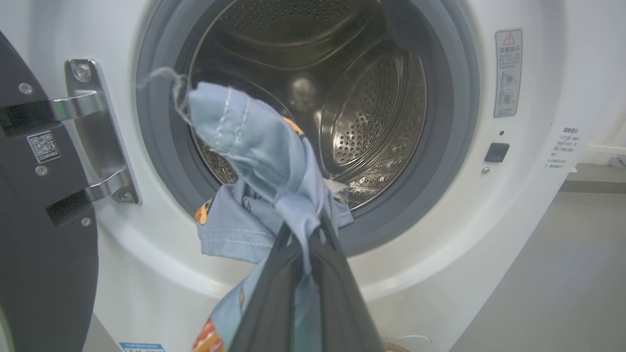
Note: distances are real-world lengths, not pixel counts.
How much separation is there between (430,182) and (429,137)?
0.061 meters

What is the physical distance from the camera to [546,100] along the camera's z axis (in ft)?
0.739

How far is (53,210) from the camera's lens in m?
0.177

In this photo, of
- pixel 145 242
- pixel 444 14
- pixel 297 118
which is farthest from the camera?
pixel 297 118

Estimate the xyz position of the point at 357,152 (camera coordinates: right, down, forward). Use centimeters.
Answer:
(12.7, -4.8, 64.3)

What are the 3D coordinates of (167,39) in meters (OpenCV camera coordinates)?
(-0.120, -0.110, 0.197)

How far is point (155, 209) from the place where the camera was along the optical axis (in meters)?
0.262

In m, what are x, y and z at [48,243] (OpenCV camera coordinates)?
(-0.198, 0.055, 0.171)

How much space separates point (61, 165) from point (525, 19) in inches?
15.79

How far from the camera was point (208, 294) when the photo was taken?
30.7 centimetres

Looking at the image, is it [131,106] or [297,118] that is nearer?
[131,106]

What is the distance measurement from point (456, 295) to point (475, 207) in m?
0.148

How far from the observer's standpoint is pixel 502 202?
0.906ft

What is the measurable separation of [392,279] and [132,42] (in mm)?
387

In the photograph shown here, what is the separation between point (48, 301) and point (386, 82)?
0.630 metres

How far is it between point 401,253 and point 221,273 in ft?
0.777

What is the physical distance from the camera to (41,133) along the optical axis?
0.157 metres

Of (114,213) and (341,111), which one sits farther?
(341,111)

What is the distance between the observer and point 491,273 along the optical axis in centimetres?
31.8

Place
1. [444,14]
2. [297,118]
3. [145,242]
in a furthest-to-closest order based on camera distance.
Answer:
1. [297,118]
2. [145,242]
3. [444,14]

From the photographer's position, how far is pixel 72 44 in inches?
7.00

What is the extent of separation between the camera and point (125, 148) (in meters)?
0.226

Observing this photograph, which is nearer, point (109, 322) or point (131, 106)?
point (131, 106)
